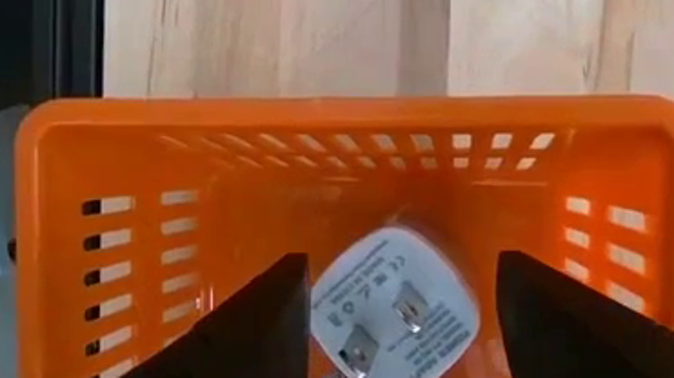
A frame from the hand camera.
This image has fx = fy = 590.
**Question:** How far do the arm's fingertips sit from the orange tray @ (59, 211)?
1. 68 mm 2. 42 mm
**Answer:** 1

